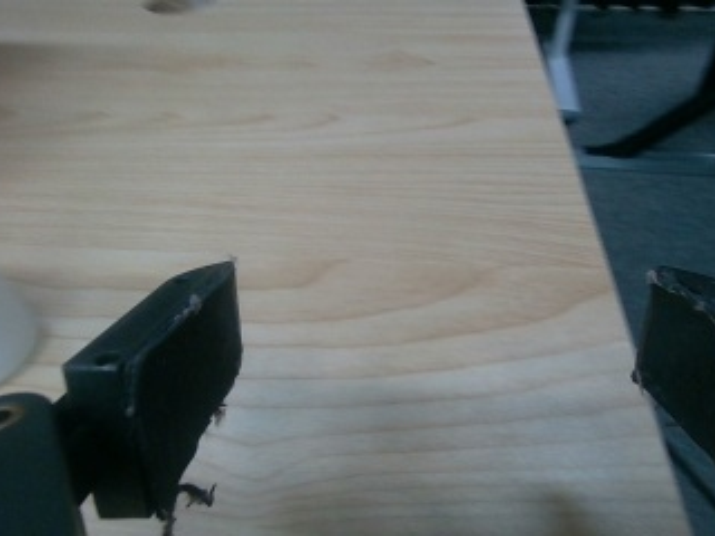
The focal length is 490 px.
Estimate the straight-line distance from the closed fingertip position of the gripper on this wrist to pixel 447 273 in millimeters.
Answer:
57

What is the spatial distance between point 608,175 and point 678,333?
4.487ft

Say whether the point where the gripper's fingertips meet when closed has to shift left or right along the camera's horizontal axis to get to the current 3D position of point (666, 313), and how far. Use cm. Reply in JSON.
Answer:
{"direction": "right", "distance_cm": 3.7}

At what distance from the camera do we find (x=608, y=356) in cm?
14.0

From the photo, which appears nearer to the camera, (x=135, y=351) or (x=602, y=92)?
(x=135, y=351)

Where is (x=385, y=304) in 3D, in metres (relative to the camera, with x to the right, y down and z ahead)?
(0.009, 0.012, 0.158)

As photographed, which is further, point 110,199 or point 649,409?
point 110,199

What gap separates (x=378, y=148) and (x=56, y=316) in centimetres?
14.0

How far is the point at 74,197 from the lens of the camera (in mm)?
207

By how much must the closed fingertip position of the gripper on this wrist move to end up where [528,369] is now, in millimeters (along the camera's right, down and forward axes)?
(33, 23, 27)

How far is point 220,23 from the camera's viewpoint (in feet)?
1.10

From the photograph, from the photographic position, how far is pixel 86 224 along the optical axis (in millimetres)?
194

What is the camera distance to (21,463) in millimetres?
54

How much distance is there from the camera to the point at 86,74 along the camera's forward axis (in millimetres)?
290

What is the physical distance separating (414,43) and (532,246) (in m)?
0.19

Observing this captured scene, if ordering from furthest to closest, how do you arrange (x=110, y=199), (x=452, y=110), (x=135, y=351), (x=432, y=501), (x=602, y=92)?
(x=602, y=92) > (x=452, y=110) > (x=110, y=199) > (x=432, y=501) > (x=135, y=351)

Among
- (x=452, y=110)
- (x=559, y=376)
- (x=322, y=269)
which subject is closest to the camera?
(x=559, y=376)

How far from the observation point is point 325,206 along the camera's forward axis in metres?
0.19

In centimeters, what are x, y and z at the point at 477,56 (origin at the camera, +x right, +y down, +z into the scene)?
(7.1, -12.6, 28.4)

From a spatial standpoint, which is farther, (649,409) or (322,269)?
(322,269)

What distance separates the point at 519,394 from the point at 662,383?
0.05 metres

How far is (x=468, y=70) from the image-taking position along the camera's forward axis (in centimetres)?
27.2

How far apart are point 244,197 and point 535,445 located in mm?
142

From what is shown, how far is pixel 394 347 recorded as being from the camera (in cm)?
14.6

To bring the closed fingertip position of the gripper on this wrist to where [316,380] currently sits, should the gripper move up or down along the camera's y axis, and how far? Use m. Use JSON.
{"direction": "down", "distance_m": 0.026}

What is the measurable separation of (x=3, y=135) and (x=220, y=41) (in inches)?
5.32

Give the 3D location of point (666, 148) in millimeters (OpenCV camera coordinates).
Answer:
(885, -342, 1324)
